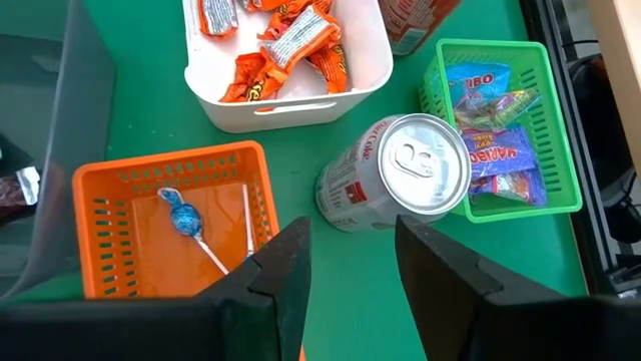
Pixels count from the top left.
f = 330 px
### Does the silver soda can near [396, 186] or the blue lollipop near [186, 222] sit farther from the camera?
I think the blue lollipop.

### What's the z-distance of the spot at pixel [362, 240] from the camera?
About 28.0 cm from the camera.

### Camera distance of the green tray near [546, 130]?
28.9 cm or so.

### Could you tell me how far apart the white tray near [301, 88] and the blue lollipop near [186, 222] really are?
Roughly 14.6 cm.

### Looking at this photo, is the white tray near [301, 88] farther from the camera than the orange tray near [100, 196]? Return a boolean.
true

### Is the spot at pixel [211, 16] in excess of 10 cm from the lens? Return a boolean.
true

